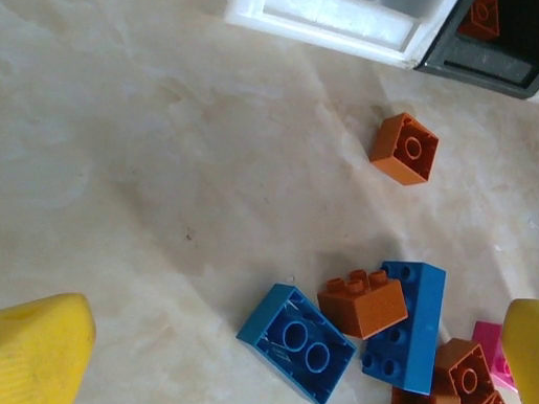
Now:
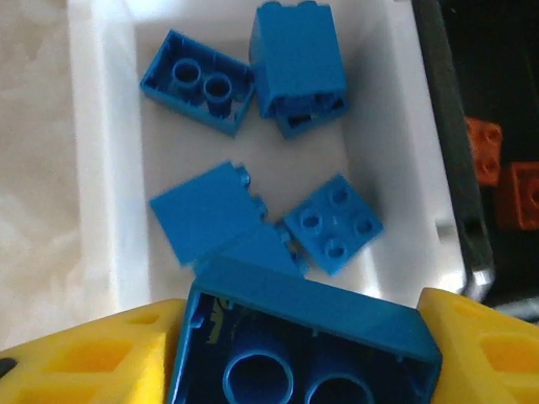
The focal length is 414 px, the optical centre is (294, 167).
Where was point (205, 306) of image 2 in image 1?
on the gripper
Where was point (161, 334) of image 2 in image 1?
on the gripper
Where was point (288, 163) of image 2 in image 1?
out of view
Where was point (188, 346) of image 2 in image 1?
on the gripper
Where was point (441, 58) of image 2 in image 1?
out of view
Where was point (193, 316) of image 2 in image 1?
on the gripper
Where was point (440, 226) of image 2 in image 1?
out of view
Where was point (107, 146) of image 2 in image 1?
out of view
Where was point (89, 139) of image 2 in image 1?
out of view
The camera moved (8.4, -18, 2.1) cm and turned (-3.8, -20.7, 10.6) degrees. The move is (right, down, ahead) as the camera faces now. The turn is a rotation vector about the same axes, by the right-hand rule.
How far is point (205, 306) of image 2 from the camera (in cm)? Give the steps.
Match in image 1: it moves with the camera, so can't triangulate
Depth by eye: about 7.7 cm
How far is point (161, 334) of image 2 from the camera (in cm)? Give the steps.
Match in image 1: it moves with the camera, so can't triangulate
Depth by eye: about 7.2 cm
